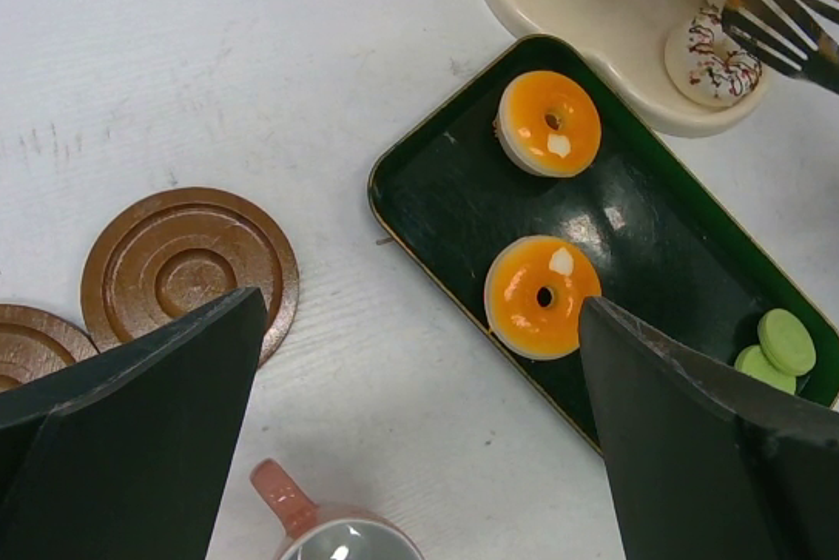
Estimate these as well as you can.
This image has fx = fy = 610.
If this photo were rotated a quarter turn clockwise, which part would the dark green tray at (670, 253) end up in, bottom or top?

bottom

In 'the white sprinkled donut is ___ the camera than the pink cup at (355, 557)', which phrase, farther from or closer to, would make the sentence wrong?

closer to

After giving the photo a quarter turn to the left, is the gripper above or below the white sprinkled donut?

below

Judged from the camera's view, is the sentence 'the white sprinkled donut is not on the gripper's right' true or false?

false

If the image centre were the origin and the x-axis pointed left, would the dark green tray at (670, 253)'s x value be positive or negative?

negative

